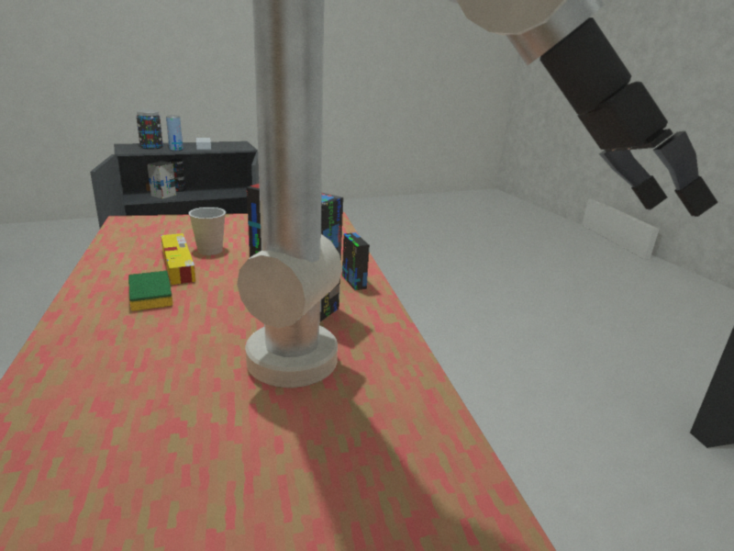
The surface at (353,236) is at a depth of 1028 mm.
The camera is separated from the box at (178,259) by 1022 mm.
Of the surface at (252,368) and the sponge at (150,290), the one nearer the lens is the surface at (252,368).
The estimated distance from the cup at (208,230) to the sponge at (150,290) is 233 mm.
The distance from the camera to the cup at (208,230) is 1109 mm.
Checking the surface at (179,245) against the surface at (638,116), the farther from the camera turns out to be the surface at (179,245).
From the lens, the surface at (102,260) is about 1083 mm away.
